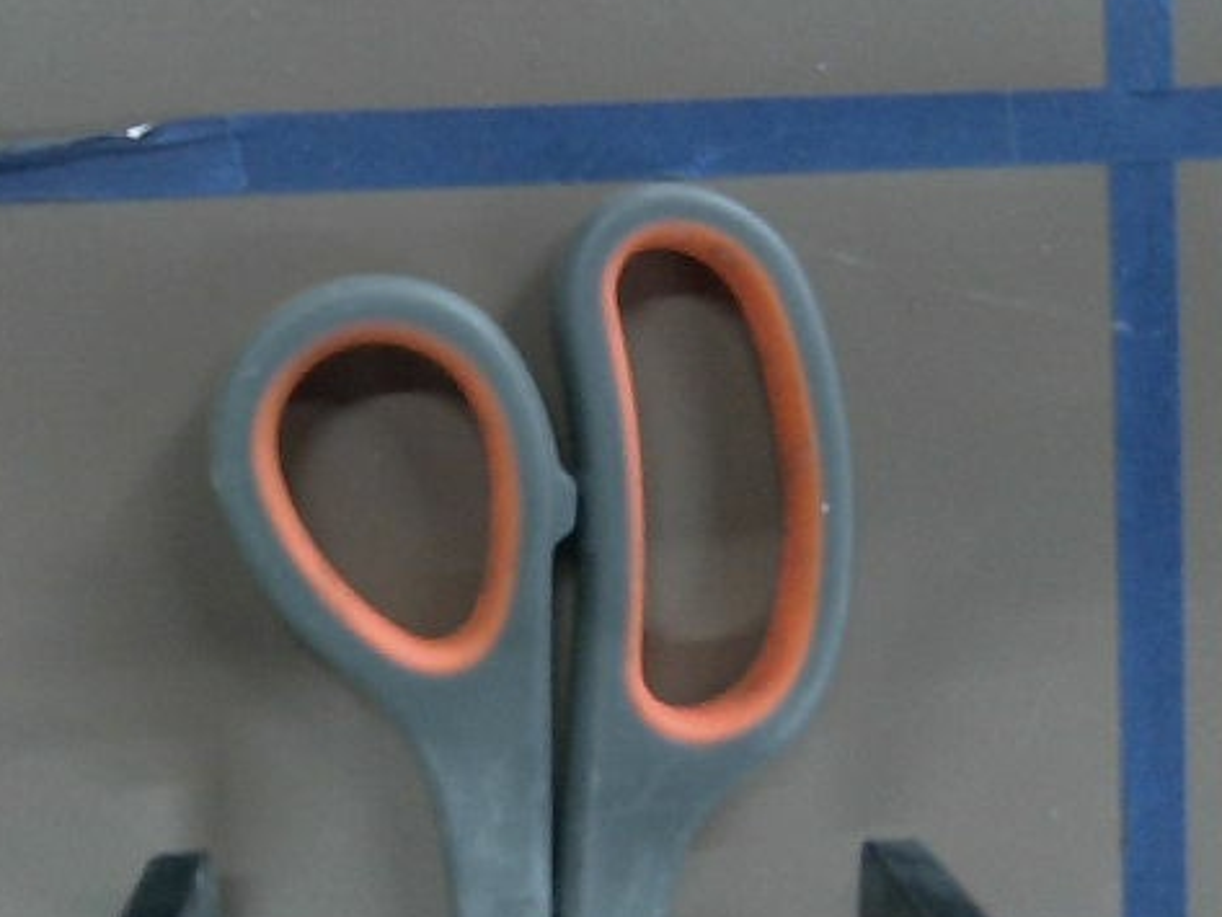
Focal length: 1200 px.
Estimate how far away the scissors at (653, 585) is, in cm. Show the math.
True span ~ 6.6 cm
Opposite edges: (386, 712), (851, 493)
Span in pixels = sqrt((851 - 386)**2 + (712 - 493)**2) = 514 px
Depth = focal length * true span / span in pixels = 1200 * 6.6 / 514 = 15.4 cm
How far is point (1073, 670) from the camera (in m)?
0.17
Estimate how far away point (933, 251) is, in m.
0.16
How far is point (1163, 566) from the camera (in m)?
0.17
